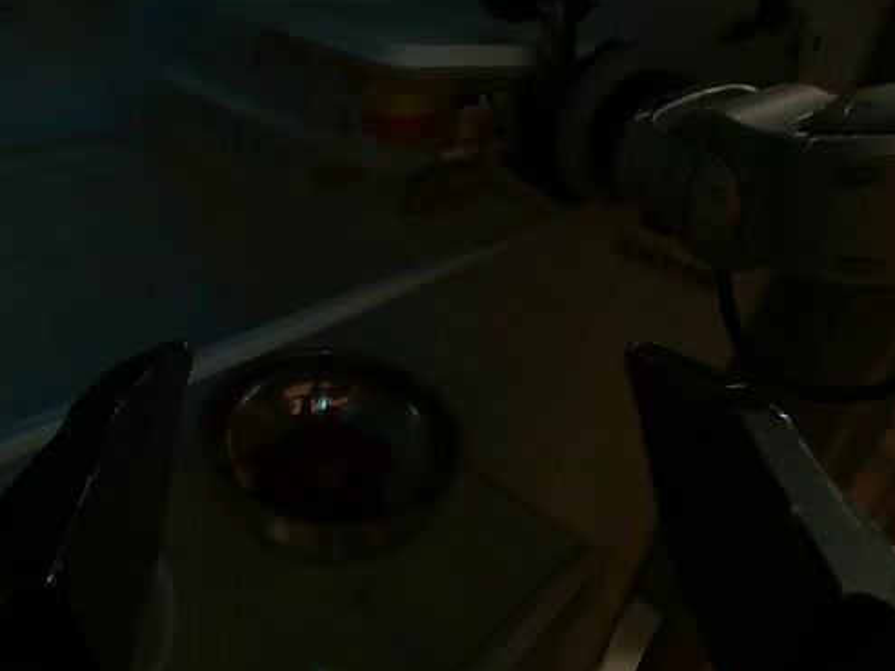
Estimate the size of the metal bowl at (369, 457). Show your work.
True span ~ 16.8 cm
Edge pixels: (204, 457), (462, 457)
Apparent span = 462 - 204 = 258 px
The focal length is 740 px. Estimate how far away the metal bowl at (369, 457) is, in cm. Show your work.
Distance from the camera = focal length * true span / apparent span = 740 * 16.8 / 258 = 48.2 cm
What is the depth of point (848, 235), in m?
0.220
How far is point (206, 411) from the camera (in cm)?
48.1
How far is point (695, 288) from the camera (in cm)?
42.6
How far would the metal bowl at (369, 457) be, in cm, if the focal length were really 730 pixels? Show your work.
Distance from the camera = focal length * true span / apparent span = 730 * 16.8 / 258 = 47.5 cm
